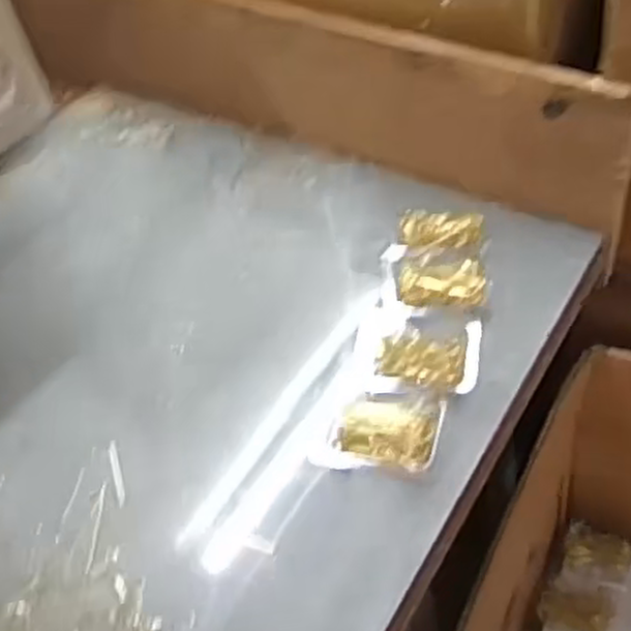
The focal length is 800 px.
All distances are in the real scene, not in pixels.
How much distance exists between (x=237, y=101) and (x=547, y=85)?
0.38 m

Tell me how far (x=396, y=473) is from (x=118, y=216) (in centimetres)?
40.4

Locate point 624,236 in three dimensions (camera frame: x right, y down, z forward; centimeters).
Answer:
(29.1, -7.5, 73.2)

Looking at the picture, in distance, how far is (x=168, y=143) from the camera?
88.1cm

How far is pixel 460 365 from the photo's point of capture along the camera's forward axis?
601 mm

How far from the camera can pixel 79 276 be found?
74.7 centimetres

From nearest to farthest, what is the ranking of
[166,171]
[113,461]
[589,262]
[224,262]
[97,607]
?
1. [97,607]
2. [113,461]
3. [589,262]
4. [224,262]
5. [166,171]

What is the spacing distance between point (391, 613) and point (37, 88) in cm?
73.3

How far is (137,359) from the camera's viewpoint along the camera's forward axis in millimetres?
678

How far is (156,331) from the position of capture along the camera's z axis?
695 mm

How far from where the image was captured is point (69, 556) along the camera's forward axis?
0.56 metres

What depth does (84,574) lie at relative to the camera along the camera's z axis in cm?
55.6

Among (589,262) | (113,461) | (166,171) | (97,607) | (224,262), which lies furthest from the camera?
(166,171)

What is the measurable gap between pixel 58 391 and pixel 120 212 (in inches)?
8.28

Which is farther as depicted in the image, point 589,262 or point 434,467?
point 589,262

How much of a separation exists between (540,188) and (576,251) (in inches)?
2.64

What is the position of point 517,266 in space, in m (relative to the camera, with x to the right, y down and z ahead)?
(0.174, -0.042, 0.675)

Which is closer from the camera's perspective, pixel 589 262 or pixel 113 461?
pixel 113 461

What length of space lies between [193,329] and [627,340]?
432 millimetres

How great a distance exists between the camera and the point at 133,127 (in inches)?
35.69

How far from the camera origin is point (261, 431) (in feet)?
2.01

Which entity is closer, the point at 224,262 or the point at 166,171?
the point at 224,262

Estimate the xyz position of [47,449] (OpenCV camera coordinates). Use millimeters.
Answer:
(-199, 100, 625)
